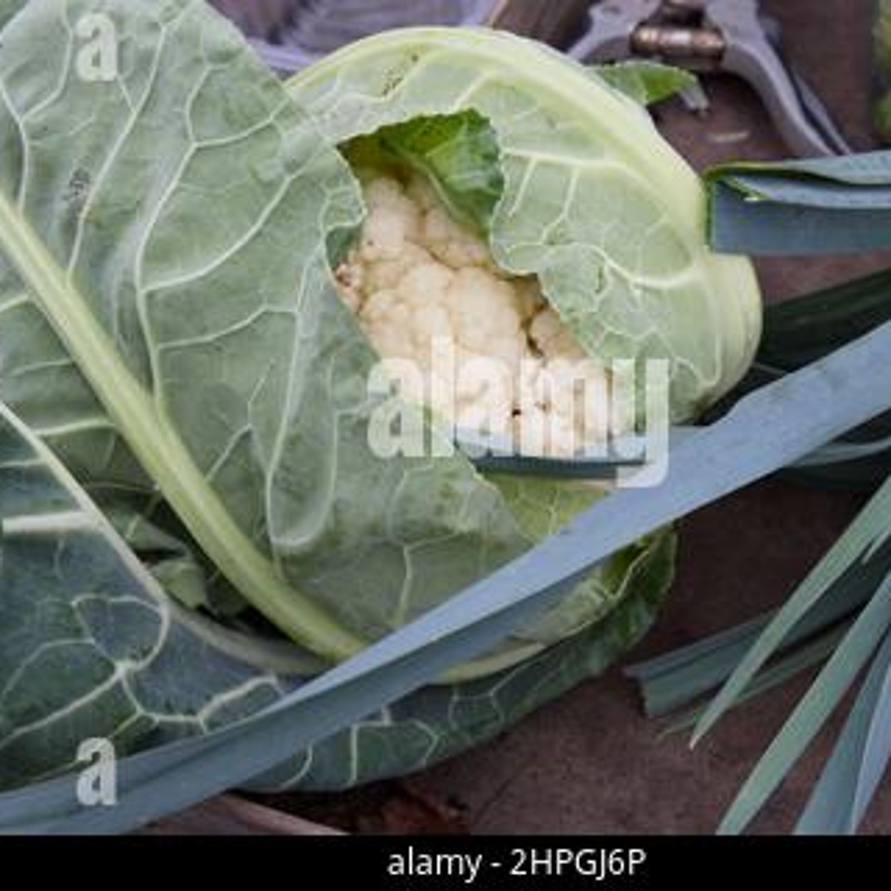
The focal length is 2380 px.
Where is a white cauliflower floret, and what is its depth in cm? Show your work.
Location: (469, 327)
Endpoints: (366, 185), (586, 444)
Size in the image = √((586 − 366)² + (444 − 185)²) = 340 px
Real size ≈ 11.6 cm
Distance = focal length × real size ÷ size in the image = 2380 × 11.6 ÷ 340 = 81.2 cm
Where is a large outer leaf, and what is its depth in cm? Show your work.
Location: (569, 196)
Endpoints: (385, 34), (753, 352)
Size in the image = √((753 − 385)² + (352 − 34)²) = 486 px
Real size ≈ 16.8 cm
Distance = focal length × real size ÷ size in the image = 2380 × 16.8 ÷ 486 = 82.3 cm
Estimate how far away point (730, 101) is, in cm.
110.7
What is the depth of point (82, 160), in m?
0.773
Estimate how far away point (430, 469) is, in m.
0.746
